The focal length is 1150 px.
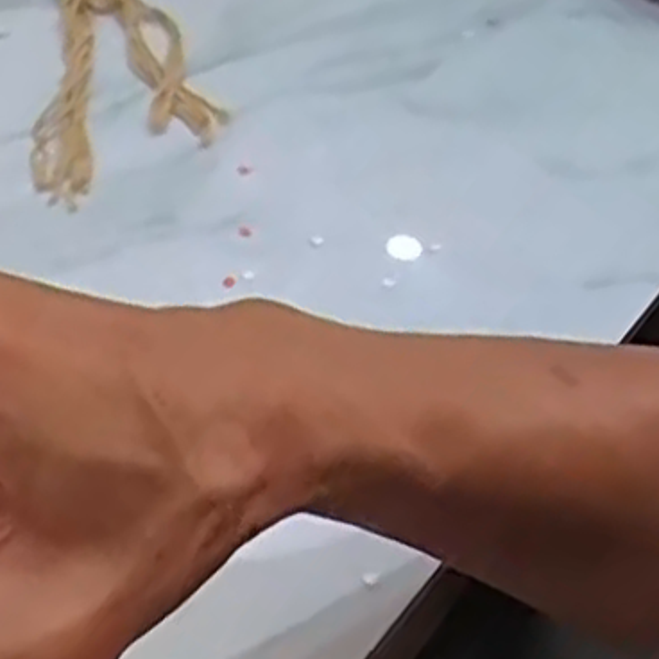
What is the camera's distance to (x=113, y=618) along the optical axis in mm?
185

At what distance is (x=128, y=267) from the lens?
0.468m

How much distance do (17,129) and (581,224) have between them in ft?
0.801

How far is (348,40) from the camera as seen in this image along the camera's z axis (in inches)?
22.29

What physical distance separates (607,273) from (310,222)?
11.8cm

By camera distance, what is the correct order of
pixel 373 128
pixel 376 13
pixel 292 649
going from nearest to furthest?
pixel 292 649
pixel 373 128
pixel 376 13

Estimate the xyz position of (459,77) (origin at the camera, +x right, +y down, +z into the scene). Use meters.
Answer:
(0.058, -0.113, 0.554)

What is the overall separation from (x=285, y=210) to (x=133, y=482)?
30.8cm

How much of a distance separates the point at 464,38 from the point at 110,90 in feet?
0.556

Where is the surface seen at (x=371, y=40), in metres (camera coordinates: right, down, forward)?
(0.018, -0.134, 0.566)

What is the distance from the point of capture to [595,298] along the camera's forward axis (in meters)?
0.465

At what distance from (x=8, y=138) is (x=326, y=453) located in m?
0.331

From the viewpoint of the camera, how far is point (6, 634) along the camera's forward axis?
0.177m

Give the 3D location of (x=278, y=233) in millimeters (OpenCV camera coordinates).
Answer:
(-21, -38, 479)

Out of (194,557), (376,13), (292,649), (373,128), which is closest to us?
(194,557)

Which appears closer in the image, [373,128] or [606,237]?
[606,237]

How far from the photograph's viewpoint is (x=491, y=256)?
0.467 metres

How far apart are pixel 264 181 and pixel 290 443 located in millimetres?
287

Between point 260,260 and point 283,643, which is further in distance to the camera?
point 260,260

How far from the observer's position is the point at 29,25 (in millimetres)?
559

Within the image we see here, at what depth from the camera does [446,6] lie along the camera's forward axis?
1.922 ft

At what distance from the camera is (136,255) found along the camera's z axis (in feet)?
1.546

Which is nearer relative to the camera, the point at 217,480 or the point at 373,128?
the point at 217,480
